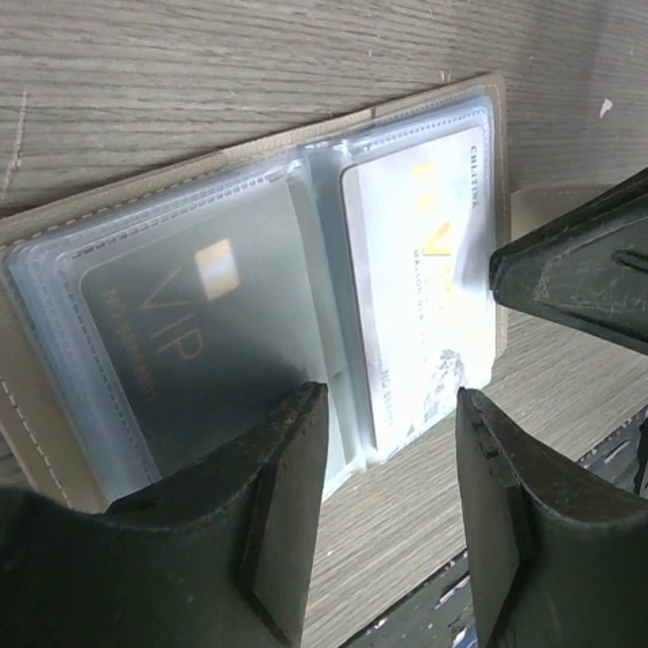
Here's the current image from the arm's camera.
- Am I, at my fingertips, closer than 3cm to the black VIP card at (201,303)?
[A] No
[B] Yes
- A
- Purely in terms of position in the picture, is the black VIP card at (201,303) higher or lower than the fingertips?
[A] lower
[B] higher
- B
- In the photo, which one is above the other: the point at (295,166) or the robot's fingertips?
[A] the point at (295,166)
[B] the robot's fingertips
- A
